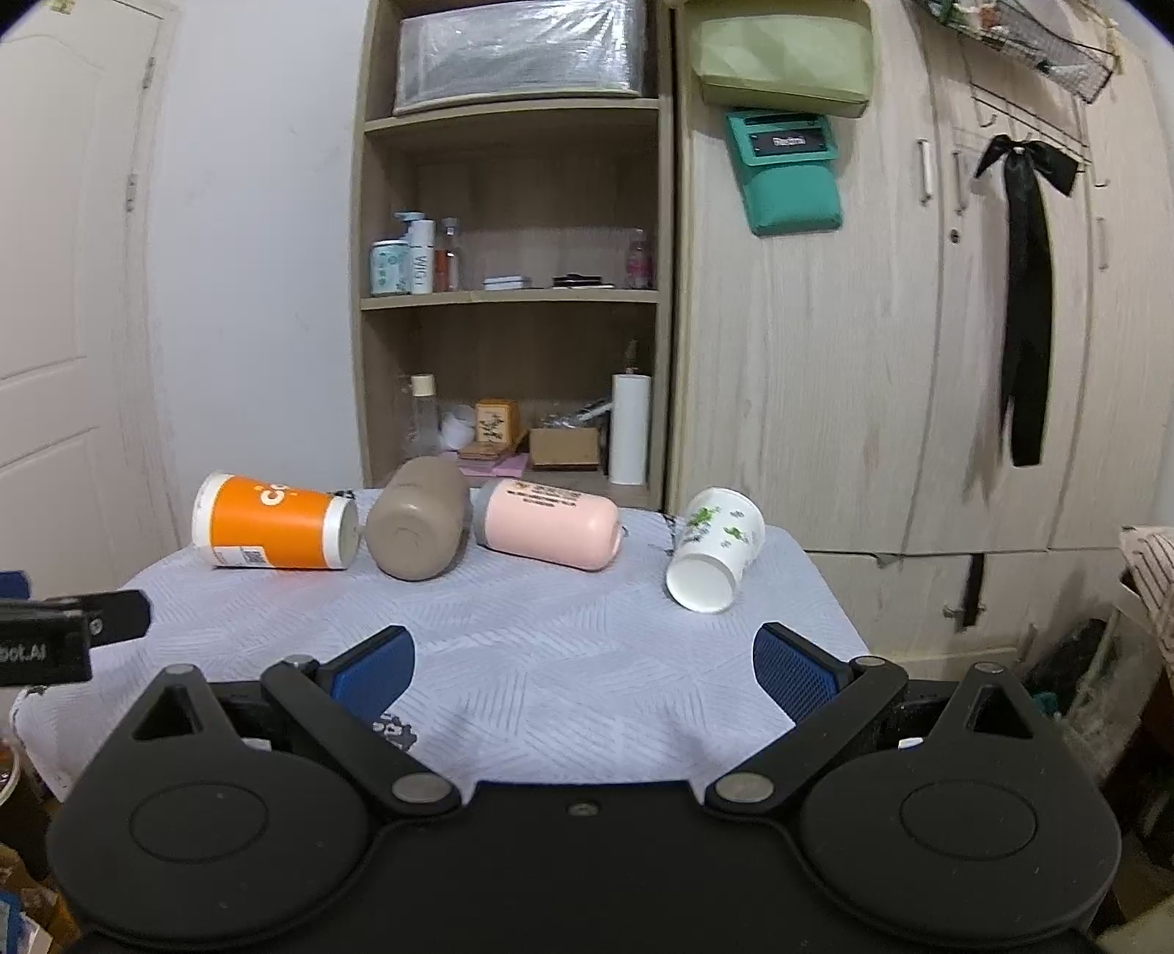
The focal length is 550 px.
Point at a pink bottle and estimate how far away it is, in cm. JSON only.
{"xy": [547, 525], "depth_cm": 43.7}
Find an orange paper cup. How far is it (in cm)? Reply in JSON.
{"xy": [276, 533], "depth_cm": 39.9}
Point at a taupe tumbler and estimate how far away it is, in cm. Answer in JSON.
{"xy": [419, 529], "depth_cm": 40.0}
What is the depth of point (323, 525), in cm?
40.6
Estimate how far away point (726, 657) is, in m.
0.335
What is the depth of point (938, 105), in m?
0.522
